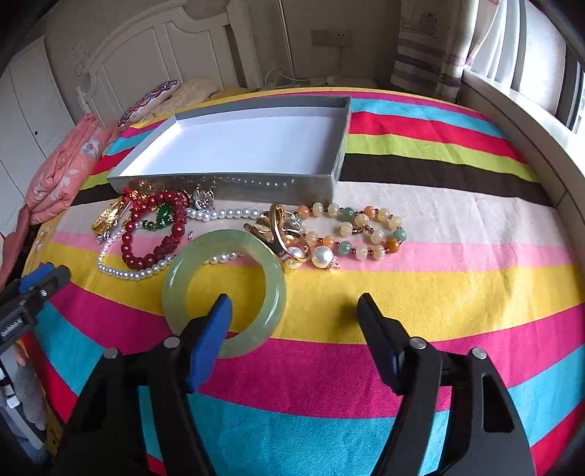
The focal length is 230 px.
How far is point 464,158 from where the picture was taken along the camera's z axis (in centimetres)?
19.1

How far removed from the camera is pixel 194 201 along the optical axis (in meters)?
0.181

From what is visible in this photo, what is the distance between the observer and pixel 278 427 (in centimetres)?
8.9

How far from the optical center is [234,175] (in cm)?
16.2

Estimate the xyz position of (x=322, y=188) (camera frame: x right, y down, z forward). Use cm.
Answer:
(2.0, -3.8, 15.3)

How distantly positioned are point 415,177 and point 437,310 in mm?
123

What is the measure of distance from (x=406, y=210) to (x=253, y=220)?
0.393 feet

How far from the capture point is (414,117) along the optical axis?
0.250 m

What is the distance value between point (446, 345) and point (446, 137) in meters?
0.252

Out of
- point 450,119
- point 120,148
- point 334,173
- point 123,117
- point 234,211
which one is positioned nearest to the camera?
point 334,173

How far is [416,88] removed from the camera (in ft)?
1.682

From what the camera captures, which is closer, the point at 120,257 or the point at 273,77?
the point at 120,257

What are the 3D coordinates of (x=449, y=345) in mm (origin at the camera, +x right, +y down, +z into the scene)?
(91, 61, 99)

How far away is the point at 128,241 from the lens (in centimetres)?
17.4

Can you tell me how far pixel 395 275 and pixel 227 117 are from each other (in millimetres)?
308

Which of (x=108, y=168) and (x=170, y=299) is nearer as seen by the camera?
(x=170, y=299)

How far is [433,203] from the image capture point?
15.9 cm
